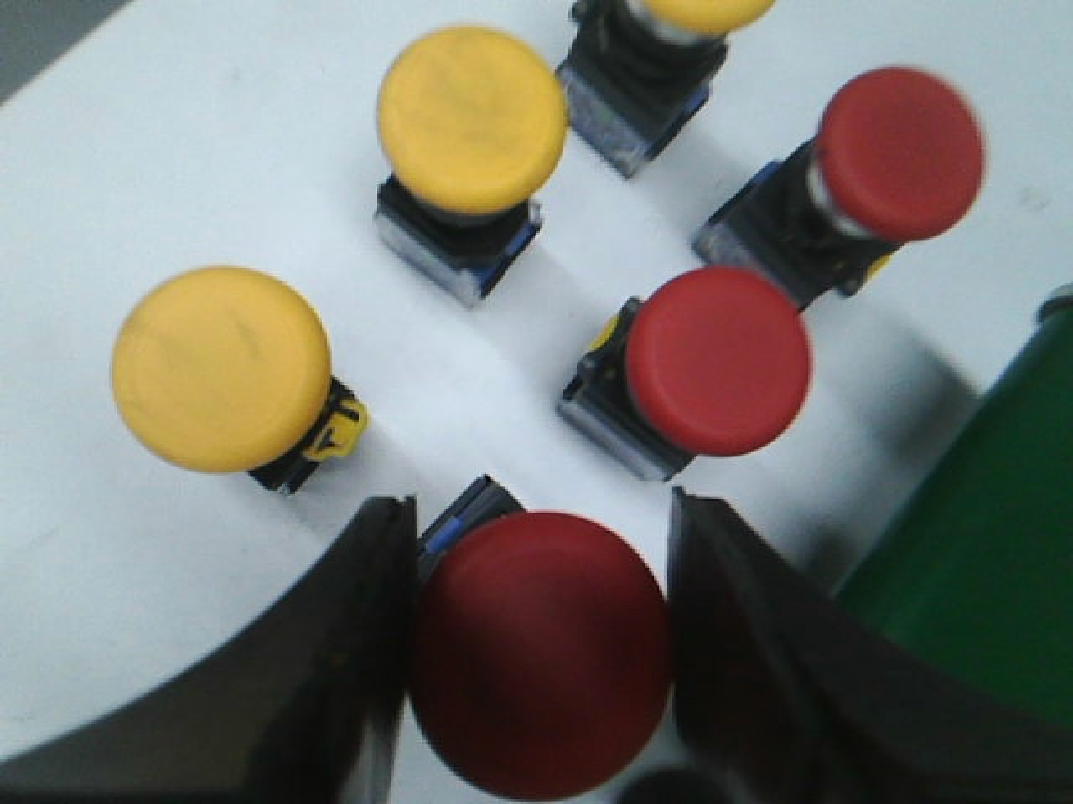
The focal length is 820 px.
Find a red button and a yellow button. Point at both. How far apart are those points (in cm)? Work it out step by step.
Red button: at (716, 347), depth ≈ 16.4 cm
Yellow button: at (471, 108), depth ≈ 16.4 cm
Offset across the image ≈ 6.8 cm
Depth offset = 16.4 − 16.4 = 0.0 cm
Straight-line distance = √(offset across the image² + depth offset²) = √(6.8² + 0.0²) = 6.8 cm
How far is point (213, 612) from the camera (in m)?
0.211
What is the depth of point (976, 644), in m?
0.167
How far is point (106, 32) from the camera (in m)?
0.233
